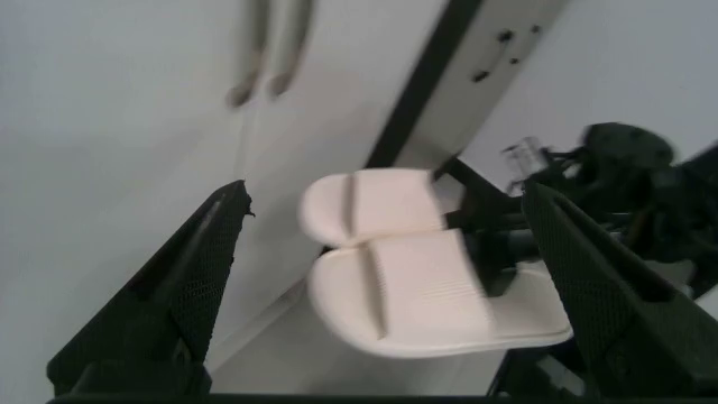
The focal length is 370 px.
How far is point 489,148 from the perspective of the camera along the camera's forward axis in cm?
121.4

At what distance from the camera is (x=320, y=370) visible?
0.762 m

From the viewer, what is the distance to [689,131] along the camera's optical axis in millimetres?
898

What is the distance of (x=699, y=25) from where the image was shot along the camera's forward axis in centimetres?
82.2

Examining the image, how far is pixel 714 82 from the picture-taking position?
844 millimetres

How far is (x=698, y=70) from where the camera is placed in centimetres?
85.0

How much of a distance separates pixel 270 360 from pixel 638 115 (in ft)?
3.541

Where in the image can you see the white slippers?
[415, 269]

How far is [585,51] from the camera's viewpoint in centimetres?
95.8

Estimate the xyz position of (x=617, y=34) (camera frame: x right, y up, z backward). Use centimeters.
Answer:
(64.7, 42.5, -90.3)

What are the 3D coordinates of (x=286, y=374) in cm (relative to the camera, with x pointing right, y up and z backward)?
(-14.4, -34.1, -73.2)

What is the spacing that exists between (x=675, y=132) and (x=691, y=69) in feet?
0.499

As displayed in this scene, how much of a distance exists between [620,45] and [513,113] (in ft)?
1.010

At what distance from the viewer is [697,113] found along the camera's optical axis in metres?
0.881

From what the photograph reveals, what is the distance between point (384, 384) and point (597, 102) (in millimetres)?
912
